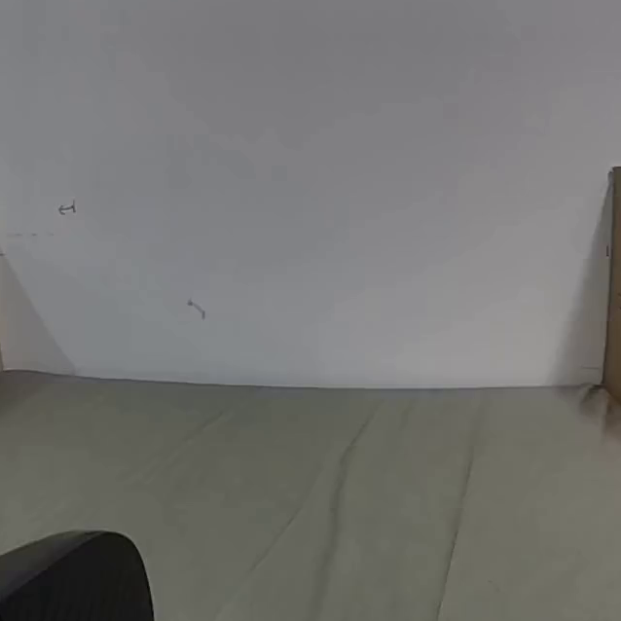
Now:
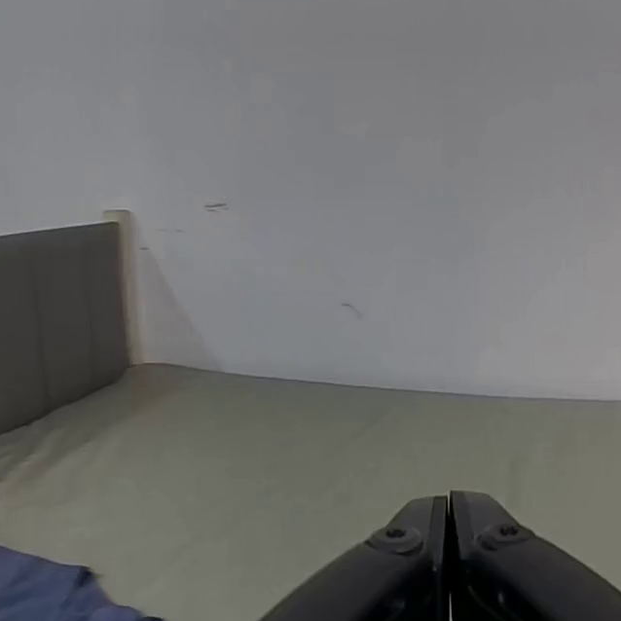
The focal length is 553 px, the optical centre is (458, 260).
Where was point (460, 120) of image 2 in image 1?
[296, 118]
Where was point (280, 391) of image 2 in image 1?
[131, 392]
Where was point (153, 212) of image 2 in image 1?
[10, 217]
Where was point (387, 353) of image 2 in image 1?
[233, 351]
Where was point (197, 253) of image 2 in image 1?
[49, 257]
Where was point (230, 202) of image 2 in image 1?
[79, 205]
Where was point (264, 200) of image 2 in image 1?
[111, 202]
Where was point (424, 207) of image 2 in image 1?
[262, 205]
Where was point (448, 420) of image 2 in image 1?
[289, 413]
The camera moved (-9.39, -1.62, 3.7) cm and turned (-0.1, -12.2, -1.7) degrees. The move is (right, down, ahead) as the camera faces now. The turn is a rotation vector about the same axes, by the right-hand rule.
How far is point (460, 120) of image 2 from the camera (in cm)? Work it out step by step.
In image 1: (296, 118)
Lens distortion: too large to triangulate
Estimated depth ≈ 112.4 cm
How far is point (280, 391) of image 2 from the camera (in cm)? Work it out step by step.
In image 1: (131, 392)
Lens distortion: too large to triangulate
Estimated depth ≈ 112.9 cm
